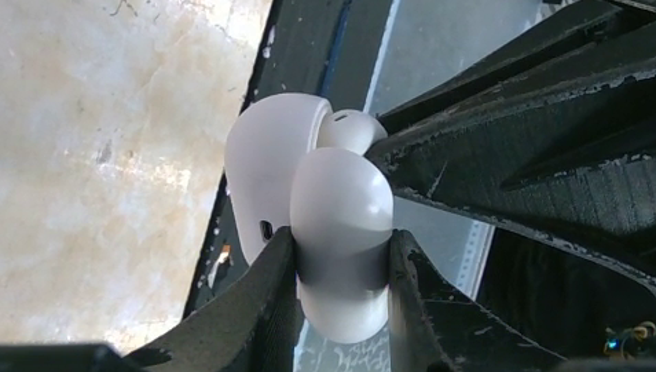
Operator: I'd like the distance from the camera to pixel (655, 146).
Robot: approx. 0.135 m
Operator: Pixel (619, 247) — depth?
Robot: approx. 0.154 m
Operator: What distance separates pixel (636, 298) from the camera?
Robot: approx. 0.938 m
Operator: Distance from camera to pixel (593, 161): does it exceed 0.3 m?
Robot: no
